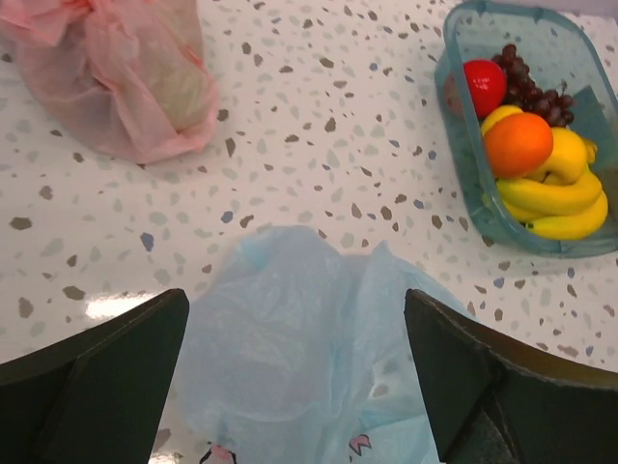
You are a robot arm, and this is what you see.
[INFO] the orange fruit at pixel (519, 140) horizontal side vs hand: Right
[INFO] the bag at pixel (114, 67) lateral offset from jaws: Left: 18cm
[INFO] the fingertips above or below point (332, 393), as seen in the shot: Above
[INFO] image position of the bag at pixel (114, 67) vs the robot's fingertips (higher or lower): Higher
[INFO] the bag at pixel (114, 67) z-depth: 34cm
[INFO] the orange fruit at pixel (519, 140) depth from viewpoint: 41cm
